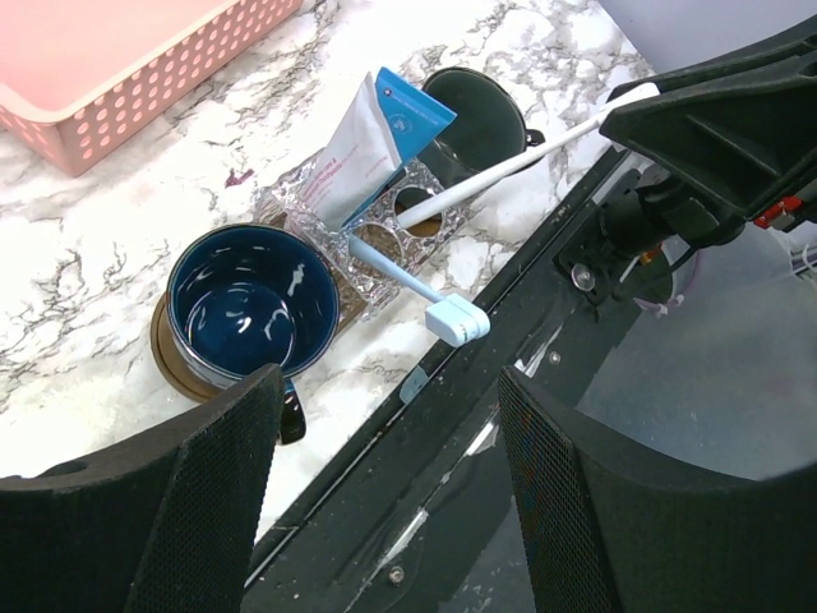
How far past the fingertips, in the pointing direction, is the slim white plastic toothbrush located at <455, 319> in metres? About 0.076 meters
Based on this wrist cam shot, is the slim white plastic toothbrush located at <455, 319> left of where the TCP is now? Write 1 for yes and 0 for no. 0
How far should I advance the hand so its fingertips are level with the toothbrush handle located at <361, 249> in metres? About 0.144 meters
